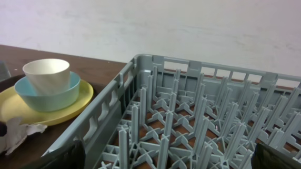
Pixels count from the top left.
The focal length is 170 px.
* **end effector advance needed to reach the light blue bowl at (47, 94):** 22.7 cm
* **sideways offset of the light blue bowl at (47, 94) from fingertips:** 23.5 cm to the left
